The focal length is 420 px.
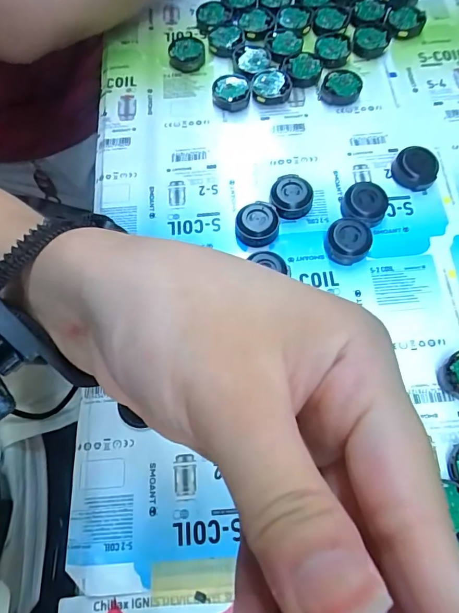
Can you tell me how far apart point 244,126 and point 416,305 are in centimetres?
18.7

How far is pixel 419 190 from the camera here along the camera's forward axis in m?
0.296

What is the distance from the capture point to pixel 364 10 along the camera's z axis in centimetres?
35.6

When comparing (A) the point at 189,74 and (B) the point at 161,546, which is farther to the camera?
(A) the point at 189,74

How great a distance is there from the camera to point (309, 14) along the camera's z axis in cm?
35.7

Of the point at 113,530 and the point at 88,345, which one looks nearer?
the point at 88,345

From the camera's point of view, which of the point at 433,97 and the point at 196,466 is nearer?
the point at 196,466

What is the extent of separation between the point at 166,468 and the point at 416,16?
0.402 metres

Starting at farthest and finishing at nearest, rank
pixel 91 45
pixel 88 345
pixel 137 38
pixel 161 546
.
1. pixel 91 45
2. pixel 137 38
3. pixel 161 546
4. pixel 88 345

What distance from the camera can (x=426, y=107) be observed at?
1.074 ft

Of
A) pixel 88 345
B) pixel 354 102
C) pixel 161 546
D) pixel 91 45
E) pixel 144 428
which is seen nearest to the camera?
pixel 88 345

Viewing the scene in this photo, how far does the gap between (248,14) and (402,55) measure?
0.135 metres

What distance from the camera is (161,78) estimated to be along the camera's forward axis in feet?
1.154

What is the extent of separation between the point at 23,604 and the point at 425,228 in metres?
0.336

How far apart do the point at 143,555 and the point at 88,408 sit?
87 mm

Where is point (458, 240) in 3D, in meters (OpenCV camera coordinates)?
(0.153, -0.044, 0.282)

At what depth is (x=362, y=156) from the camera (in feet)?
1.020

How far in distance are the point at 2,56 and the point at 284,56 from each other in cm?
22.4

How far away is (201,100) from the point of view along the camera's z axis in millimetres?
338

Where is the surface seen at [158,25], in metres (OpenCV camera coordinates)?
(-0.063, -0.251, 0.376)

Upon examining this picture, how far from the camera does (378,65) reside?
345 mm

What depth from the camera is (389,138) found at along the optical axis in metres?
0.317

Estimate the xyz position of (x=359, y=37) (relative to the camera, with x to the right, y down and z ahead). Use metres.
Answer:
(0.106, -0.220, 0.344)
